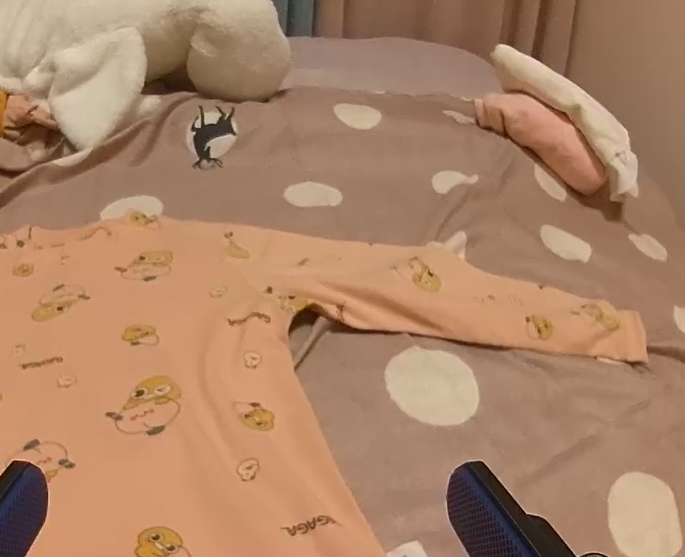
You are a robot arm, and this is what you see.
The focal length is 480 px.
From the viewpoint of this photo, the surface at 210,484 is 21.0 cm away.
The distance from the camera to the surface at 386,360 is 31.7 cm.
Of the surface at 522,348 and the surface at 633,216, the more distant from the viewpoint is the surface at 633,216.
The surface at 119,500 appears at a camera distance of 19.3 cm.
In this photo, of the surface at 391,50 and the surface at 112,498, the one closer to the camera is the surface at 112,498.
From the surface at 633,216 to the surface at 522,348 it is 46.6 cm.
